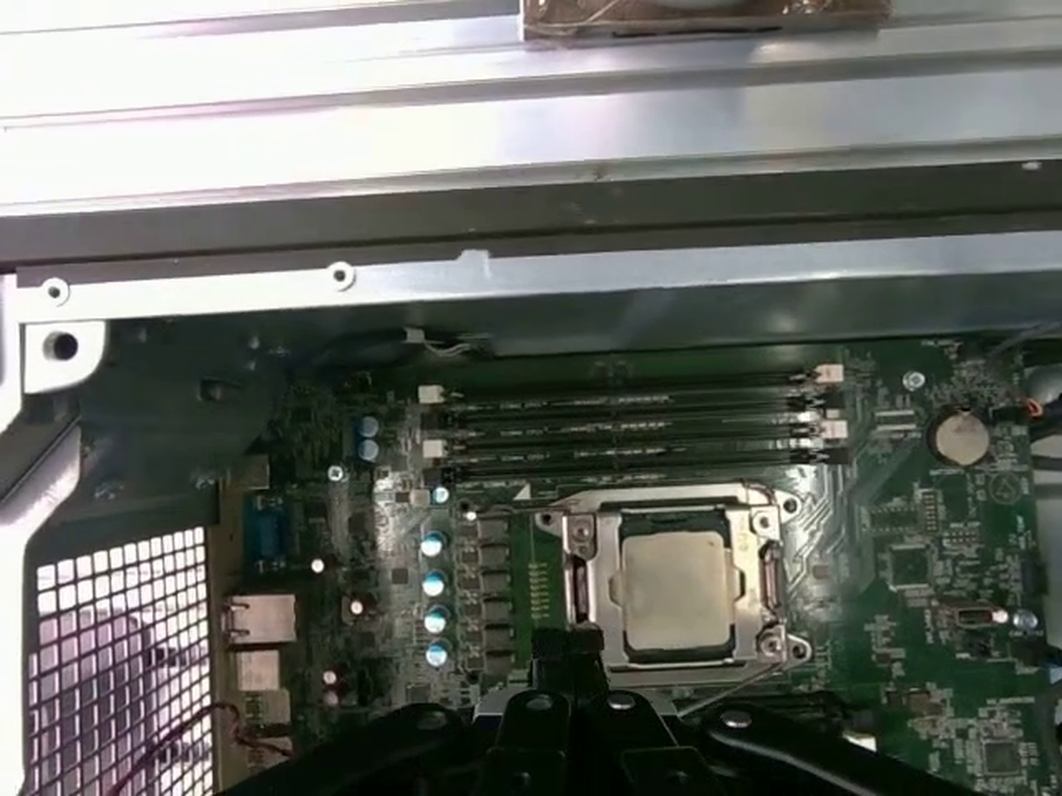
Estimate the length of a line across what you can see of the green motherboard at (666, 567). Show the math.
Physical span ≈ 30.2 cm
Edge pixels: (246, 567), (1039, 567)
Span in the image = 1039 - 246 = 793 px
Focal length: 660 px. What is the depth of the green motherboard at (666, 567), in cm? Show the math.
Depth = focal length · physical span / span in the image = 660 · 30.2 / 793 = 25.1 cm
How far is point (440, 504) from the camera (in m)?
0.257
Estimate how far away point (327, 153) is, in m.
0.290
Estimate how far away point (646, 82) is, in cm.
28.9
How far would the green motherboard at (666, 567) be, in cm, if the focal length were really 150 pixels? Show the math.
Depth = focal length · physical span / span in the image = 150 · 30.2 / 793 = 5.7 cm
